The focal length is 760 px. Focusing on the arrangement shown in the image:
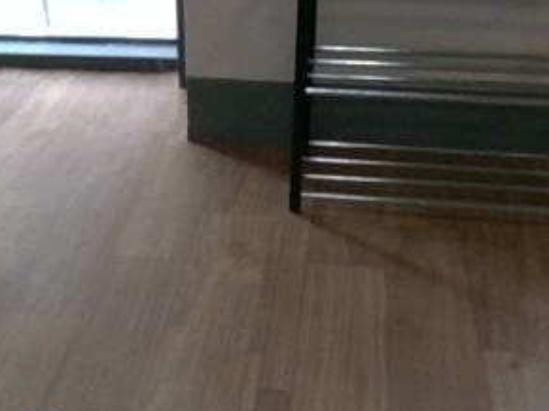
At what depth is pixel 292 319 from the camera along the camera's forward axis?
0.929m

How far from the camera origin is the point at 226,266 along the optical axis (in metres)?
1.025

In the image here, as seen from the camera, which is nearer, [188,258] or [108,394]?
[108,394]

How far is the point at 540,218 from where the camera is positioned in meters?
1.169

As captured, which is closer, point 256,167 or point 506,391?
point 506,391

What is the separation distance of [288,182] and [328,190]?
67mm

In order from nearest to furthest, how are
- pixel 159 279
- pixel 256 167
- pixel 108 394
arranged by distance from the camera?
pixel 108 394 → pixel 159 279 → pixel 256 167

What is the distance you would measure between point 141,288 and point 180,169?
34.4cm

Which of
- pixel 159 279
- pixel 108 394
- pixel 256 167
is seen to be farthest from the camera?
pixel 256 167

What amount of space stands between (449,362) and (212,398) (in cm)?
27.5

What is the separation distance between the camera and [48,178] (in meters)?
1.235

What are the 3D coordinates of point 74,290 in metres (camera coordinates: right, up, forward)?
(-0.261, -0.112, 0.966)

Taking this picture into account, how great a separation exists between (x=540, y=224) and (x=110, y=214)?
0.644 meters

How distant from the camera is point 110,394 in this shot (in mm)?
804

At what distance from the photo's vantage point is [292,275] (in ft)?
3.319

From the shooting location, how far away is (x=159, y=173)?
4.130ft

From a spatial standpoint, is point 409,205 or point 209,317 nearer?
point 209,317

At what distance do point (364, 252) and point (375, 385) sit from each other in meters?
0.269

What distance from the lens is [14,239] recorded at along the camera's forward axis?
106.9cm

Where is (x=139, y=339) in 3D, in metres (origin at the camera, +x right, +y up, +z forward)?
(-0.161, -0.160, 0.883)

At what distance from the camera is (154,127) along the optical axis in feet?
4.654

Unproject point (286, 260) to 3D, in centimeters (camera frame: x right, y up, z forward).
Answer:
(1.6, -7.6, 104.4)

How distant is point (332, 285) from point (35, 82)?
93.1 cm
